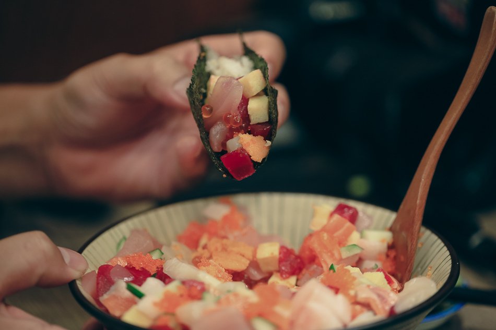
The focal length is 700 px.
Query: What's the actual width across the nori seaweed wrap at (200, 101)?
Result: 41 mm
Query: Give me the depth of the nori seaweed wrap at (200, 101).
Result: 346 mm
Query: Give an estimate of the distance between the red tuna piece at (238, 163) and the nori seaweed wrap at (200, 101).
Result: 41 mm
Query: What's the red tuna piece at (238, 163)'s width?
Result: 15 mm
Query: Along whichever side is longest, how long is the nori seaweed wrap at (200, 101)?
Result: 69 mm
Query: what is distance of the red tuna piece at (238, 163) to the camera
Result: 327 mm
